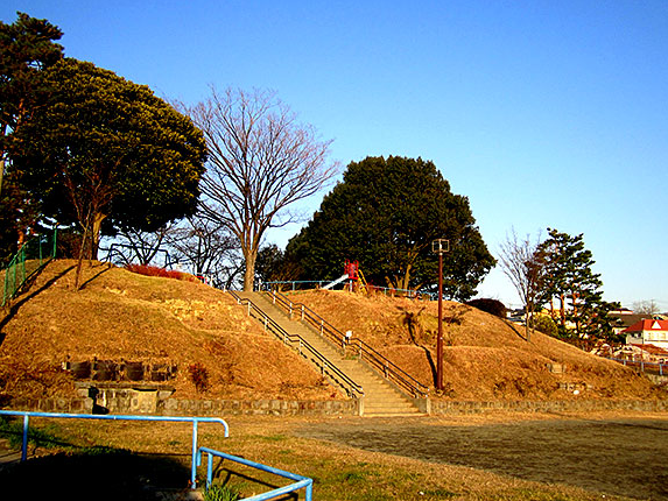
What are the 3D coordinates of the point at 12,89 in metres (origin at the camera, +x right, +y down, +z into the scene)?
(-15.97, -8.02, 29.05)

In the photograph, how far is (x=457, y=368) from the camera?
27040mm

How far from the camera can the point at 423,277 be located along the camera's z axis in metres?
46.5

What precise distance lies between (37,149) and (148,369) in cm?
1696

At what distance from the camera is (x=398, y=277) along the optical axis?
153 ft

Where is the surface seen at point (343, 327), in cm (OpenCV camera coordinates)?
(51, 410, 3040)

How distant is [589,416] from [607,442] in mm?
9305

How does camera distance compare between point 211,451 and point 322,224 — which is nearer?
point 211,451

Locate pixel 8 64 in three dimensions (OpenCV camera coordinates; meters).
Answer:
(-16.34, -9.35, 29.41)

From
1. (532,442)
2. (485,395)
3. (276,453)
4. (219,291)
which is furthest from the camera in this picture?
(219,291)

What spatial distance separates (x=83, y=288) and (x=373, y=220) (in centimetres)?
2546

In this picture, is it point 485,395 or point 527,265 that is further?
point 527,265

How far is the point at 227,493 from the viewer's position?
7.20 m

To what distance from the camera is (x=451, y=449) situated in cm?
1359

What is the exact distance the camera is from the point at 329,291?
35.4 metres

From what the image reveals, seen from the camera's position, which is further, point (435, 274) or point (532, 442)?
point (435, 274)

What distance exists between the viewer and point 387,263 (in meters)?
45.4

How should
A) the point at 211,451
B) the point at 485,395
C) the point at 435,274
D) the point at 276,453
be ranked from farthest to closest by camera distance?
the point at 435,274
the point at 485,395
the point at 276,453
the point at 211,451

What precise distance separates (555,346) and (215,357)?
2394cm

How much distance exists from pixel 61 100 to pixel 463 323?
83.7 ft

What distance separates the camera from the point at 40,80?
29757 mm

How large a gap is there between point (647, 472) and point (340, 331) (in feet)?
64.5

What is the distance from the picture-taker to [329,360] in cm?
2484
